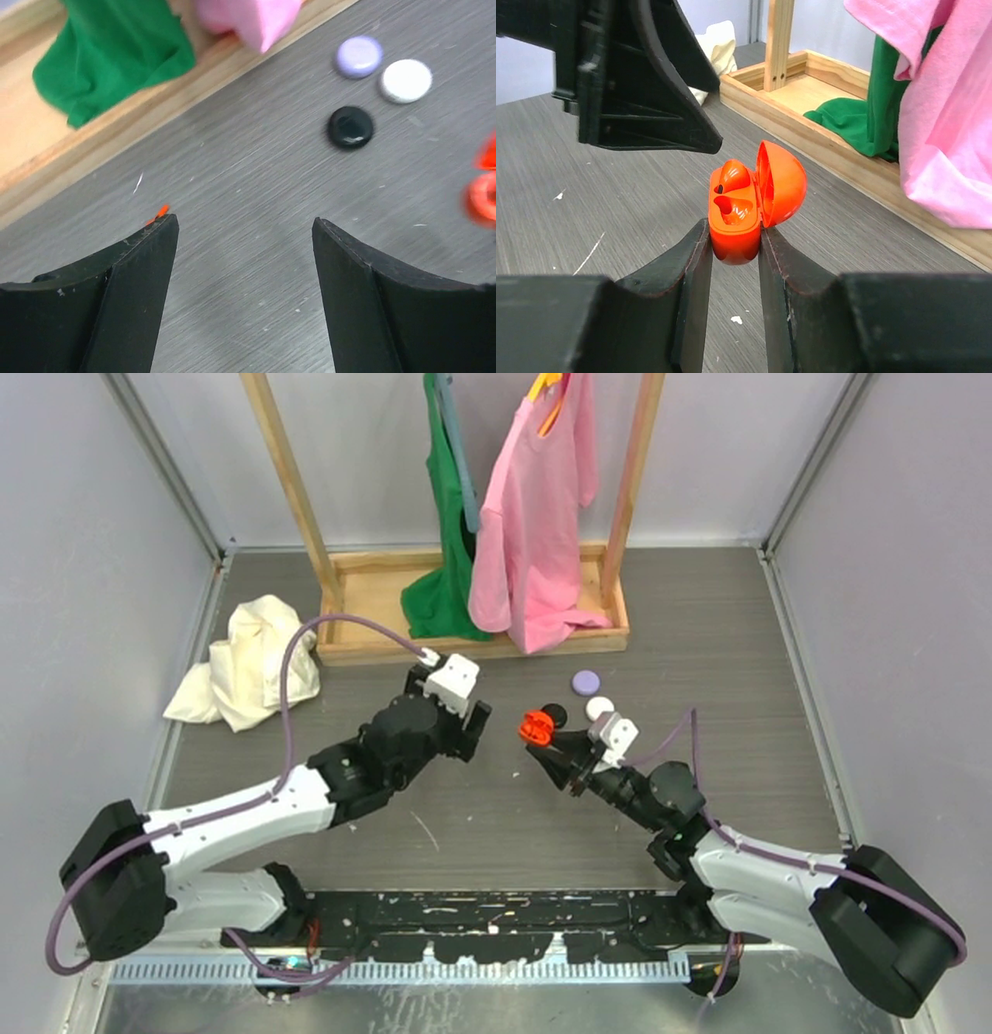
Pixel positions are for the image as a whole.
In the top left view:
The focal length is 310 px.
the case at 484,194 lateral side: Right
